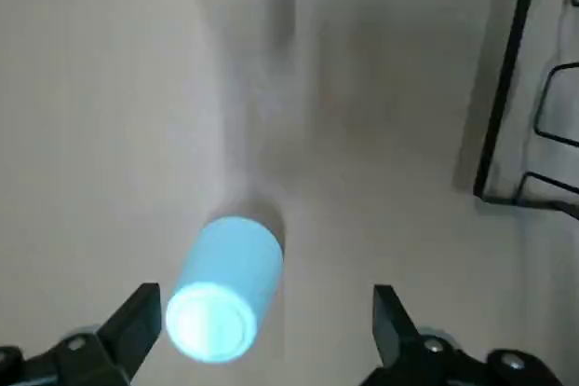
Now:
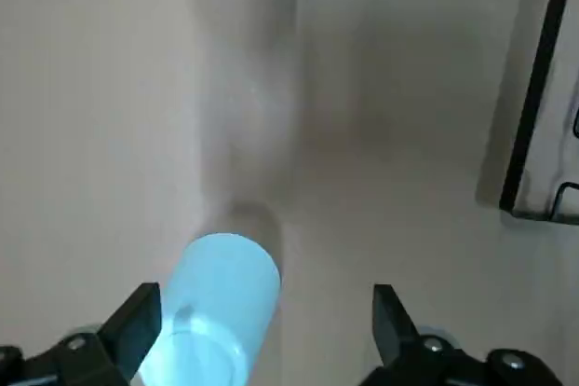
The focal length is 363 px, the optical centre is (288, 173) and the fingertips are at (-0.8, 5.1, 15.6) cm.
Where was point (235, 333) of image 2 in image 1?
[245, 299]
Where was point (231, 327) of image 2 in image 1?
[242, 294]
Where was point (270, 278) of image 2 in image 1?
[274, 255]
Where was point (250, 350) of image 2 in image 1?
[259, 312]
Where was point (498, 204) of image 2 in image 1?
[471, 191]
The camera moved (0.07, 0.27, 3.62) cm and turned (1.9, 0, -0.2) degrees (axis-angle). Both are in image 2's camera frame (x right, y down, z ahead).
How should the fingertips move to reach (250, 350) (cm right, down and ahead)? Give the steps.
In image 1: (259, 312)
Lens distortion: small
With the camera's turn undone = (259, 312) rotated by (-1.9, 0, 0.2) degrees = (258, 326)
Parallax in y = 326 - 350 = -24 px
Pixels from centre = 326 - 173 = 153 px
Depth = (focal length * move down - pixels from centre * move ahead) / parallax = (363 * 0.27 - 153 * 3.62) / (-24) = (98.01 - 553.86) / (-24) = -455.85 / (-24) = 19.0 cm
Right of the camera = (x - centre x) * depth / focal length = (250 - 288) * 19.0 / 363 = -2.0 cm
Down from the camera = (y - centre y) * depth / focal length = (350 - 173) * 19.0 / 363 = 9.3 cm
Offset = (right, down, depth) - fingertips = (-2.0, 9.3, 19.0) - (-0.8, 5.1, 15.6) = (-1.2, 4.2, 3.4) cm
Between the fingers? no
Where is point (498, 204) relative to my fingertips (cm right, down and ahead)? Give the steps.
In image 1: (471, 191)
Lens distortion: small
With the camera's turn undone = (471, 191) rotated by (-1.9, 0, 0.2) degrees = (471, 204)
Parallax in x = 471 - 498 = -27 px
Pixels from centre = 471 - 288 = 183 px
Depth = (focal length * move right - pixels from centre * move ahead) / parallax = (363 * 0.07 - 183 * 3.62) / (-27) = (25.41 - 662.46) / (-27) = -637.05 / (-27) = 23.6 cm
Right of the camera = (x - centre x) * depth / focal length = (498 - 288) * 23.6 / 363 = 13.7 cm
Down from the camera = (y - centre y) * depth / focal length = (204 - 173) * 23.6 / 363 = 2.0 cm
Offset = (right, down, depth) - fingertips = (13.7, 2.0, 23.6) - (-0.8, 5.1, 15.6) = (14.5, -3.1, 8.0) cm
Between the fingers? no
